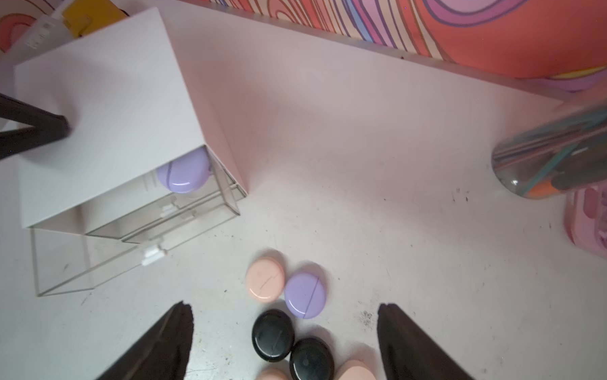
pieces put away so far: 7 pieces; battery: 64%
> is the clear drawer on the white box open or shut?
the clear drawer is pulled open.
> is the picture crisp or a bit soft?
it's a bit soft and blurry overall.
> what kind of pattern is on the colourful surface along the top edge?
bright swirls and wavy stripes
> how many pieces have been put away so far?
7 pieces
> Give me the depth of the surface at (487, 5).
12.9 in
